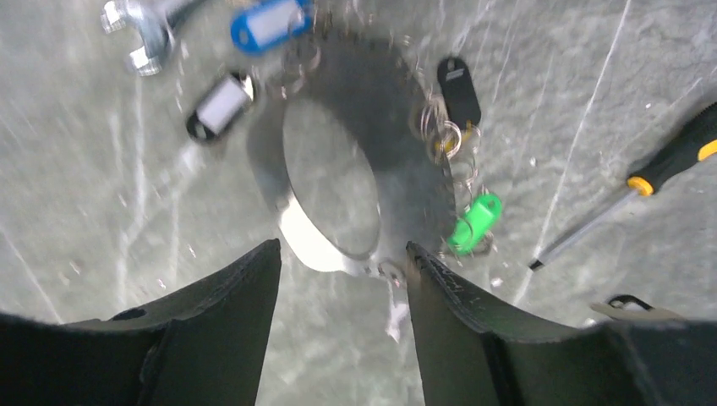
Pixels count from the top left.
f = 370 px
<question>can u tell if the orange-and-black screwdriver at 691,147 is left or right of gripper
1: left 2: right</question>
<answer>2: right</answer>
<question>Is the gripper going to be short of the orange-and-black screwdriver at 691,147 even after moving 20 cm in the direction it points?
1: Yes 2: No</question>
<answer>2: No</answer>
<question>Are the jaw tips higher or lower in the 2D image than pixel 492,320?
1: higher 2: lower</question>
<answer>1: higher</answer>
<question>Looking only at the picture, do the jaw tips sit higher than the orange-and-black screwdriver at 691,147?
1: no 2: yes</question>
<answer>1: no</answer>
